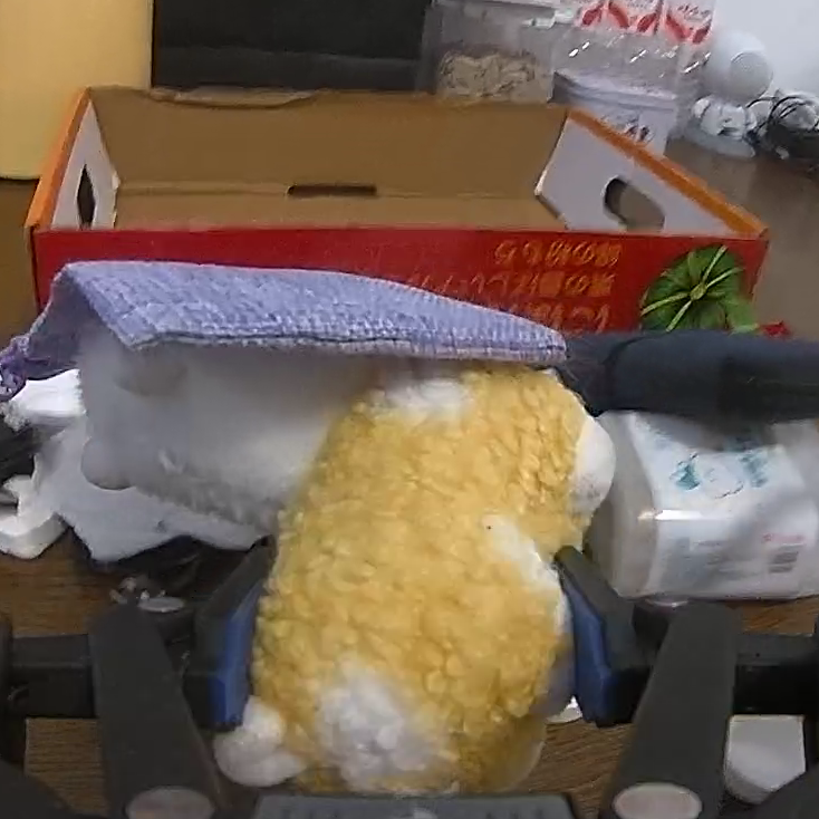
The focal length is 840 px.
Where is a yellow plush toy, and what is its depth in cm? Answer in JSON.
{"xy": [412, 645], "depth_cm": 11.3}
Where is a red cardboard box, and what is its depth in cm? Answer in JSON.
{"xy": [450, 231], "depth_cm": 32.1}
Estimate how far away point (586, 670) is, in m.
0.110
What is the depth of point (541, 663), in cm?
11.5
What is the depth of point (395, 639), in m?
0.113
